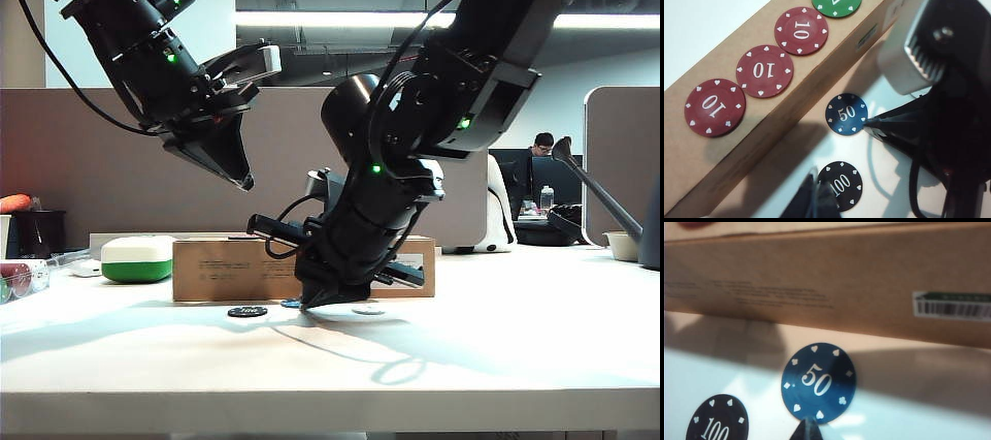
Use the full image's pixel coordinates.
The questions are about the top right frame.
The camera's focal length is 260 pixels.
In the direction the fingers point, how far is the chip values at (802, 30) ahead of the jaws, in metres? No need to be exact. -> 0.11
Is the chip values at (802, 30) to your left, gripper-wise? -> yes
